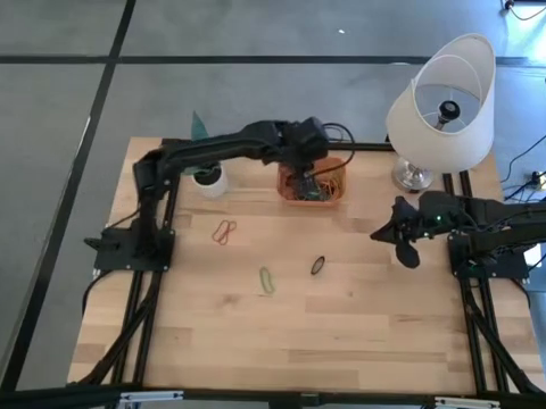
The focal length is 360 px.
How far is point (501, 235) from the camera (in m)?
0.888
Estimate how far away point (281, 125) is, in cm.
78.4
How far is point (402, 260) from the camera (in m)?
0.807
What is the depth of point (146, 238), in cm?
90.0
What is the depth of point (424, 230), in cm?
82.5
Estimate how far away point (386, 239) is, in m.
0.887
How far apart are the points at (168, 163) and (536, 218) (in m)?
0.733
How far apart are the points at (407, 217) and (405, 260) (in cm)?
9.7
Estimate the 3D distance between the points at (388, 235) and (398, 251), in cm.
6.9
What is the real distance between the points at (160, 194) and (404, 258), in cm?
53.2
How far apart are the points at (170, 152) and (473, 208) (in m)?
0.633
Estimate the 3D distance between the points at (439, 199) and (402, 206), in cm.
8.8
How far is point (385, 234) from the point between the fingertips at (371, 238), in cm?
4.4
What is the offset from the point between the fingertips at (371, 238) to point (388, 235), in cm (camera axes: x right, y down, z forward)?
3.3, -0.9, -4.2
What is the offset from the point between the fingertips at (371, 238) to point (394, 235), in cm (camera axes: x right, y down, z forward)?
4.1, -1.1, -6.6
